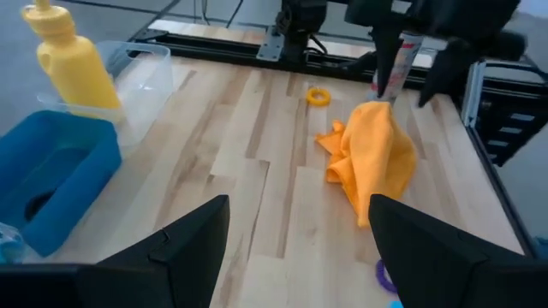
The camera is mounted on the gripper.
How far above or below the gripper's pointing line is the yellow bottle in the wrist camera image in cm? Use signs: + is up.
5.4

What's the left-right separation from the fingertips to the cloth located at (368, 145) in cm? Use signs: + is left.
-11.1

State the lateral offset of the yellow bottle with respect to the gripper tips. Use cm. Positive means left.
29.1

